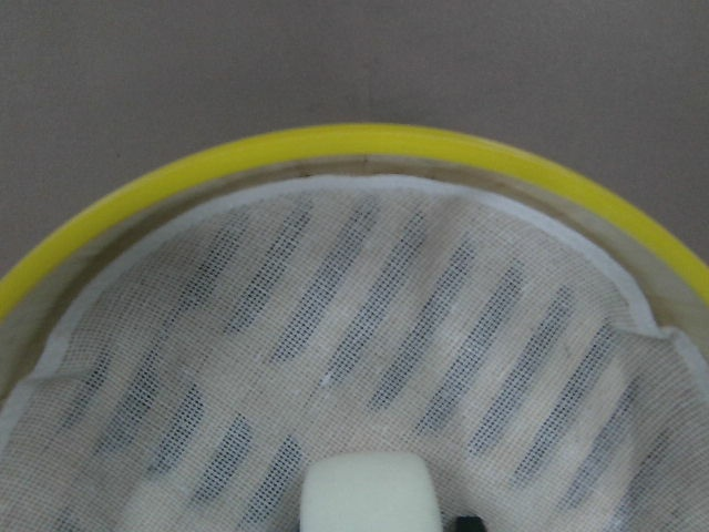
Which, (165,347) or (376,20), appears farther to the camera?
(376,20)

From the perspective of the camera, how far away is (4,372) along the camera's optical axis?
13.4cm

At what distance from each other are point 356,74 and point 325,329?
0.08m

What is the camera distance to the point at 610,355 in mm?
145

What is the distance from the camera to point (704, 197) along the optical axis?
172 millimetres

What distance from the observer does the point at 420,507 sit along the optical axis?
0.409 ft

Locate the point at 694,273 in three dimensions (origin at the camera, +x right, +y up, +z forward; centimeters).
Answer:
(7.7, -0.1, 11.7)

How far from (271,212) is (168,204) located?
0.094 ft

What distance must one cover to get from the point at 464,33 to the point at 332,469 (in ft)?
0.46

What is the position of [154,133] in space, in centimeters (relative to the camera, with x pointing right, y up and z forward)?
(-6.6, 4.4, 17.0)

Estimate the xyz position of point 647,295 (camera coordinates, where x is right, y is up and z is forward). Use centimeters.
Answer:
(7.6, -0.7, 13.4)

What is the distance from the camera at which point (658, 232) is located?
11.6 centimetres

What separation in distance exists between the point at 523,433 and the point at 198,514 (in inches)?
3.83

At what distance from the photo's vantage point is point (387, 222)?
14.6cm

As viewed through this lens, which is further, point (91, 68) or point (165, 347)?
point (91, 68)

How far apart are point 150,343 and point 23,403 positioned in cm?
3.6

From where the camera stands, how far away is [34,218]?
171 millimetres

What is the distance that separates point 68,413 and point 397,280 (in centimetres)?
10.0

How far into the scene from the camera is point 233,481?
0.495 feet

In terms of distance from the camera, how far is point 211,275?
5.70 inches
